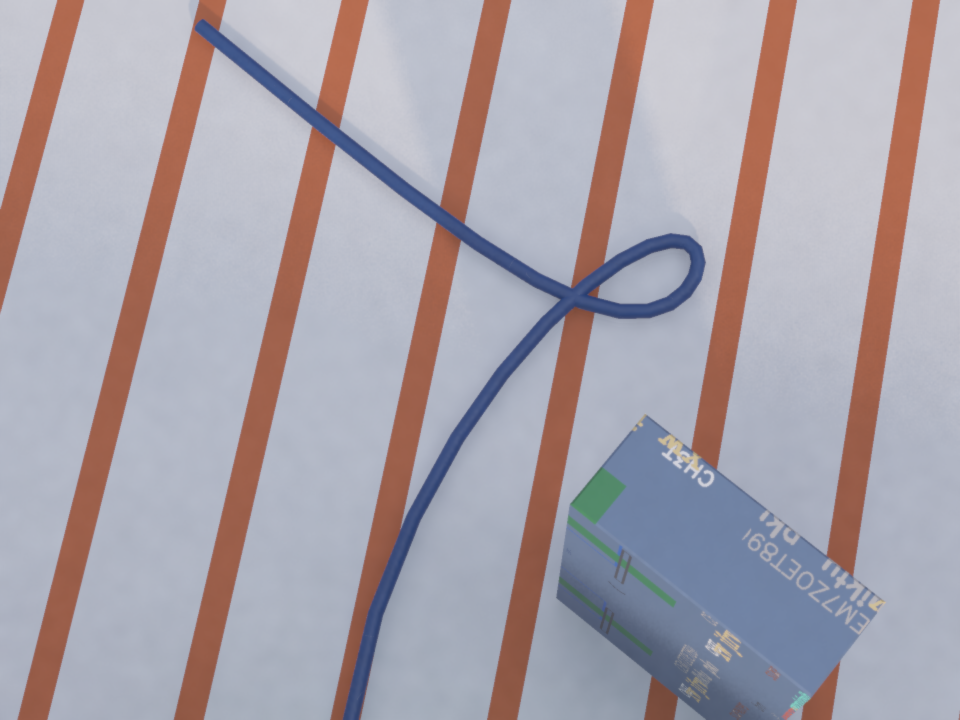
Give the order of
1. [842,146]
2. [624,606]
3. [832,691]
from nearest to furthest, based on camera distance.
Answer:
[624,606] → [832,691] → [842,146]

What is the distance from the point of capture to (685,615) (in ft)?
2.288

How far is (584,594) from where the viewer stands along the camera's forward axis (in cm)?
79.9

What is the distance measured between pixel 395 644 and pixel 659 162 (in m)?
0.229

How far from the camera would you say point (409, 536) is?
854mm

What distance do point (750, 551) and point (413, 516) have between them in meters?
0.211

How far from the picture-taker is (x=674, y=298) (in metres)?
0.880

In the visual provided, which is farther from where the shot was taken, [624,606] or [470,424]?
[470,424]

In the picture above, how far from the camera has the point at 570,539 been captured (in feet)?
2.393

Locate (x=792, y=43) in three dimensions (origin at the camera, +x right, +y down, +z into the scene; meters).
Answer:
(0.133, -0.134, 0.917)

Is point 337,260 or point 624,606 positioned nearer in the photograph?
point 624,606

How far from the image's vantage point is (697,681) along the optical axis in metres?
0.782

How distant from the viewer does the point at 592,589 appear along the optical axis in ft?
2.554

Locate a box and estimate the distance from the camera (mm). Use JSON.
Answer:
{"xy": [706, 583], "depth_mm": 674}

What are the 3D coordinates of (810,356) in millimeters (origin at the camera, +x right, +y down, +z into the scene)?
(135, -1, 879)

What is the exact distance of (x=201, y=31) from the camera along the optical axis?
0.915 m

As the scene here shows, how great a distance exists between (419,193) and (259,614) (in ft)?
0.608

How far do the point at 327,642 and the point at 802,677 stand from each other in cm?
24.3
